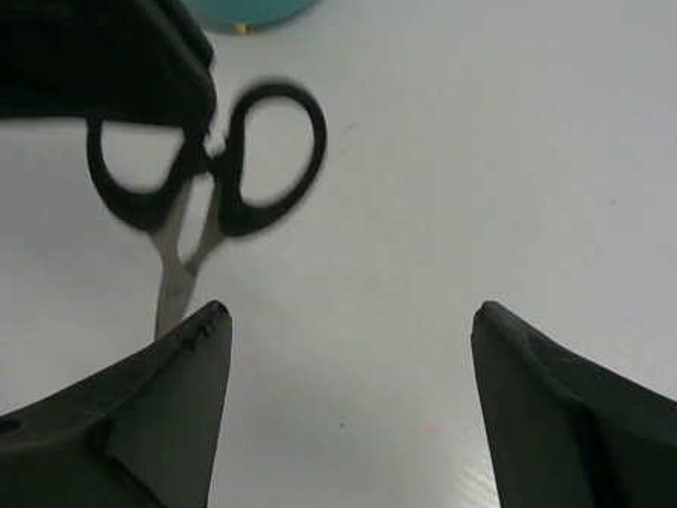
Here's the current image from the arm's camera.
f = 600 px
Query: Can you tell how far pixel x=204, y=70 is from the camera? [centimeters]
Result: 13.2
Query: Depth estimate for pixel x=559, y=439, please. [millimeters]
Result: 88
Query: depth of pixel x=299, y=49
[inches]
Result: 17.5
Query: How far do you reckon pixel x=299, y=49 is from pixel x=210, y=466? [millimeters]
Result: 373
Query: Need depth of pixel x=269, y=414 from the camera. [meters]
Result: 0.357
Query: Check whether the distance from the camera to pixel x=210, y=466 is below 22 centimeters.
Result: yes
